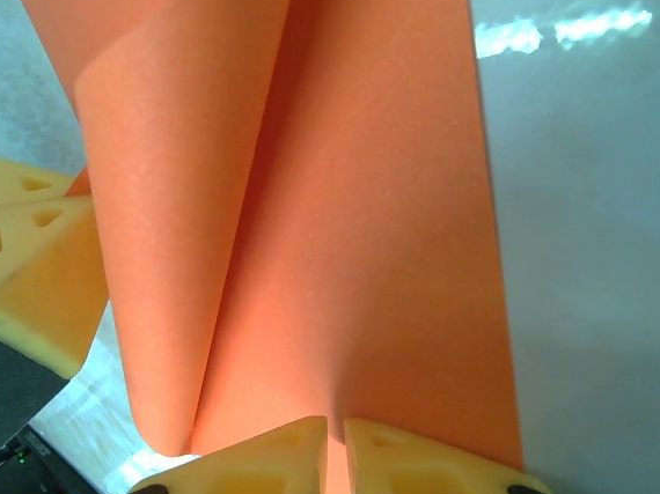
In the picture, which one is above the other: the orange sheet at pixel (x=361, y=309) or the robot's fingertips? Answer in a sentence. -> The orange sheet at pixel (x=361, y=309) appears above the robot's fingertips in the picture.
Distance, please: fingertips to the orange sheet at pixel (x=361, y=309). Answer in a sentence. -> The straight-line distance between the gripper tips and the orange sheet at pixel (x=361, y=309) is 1.4 inches.
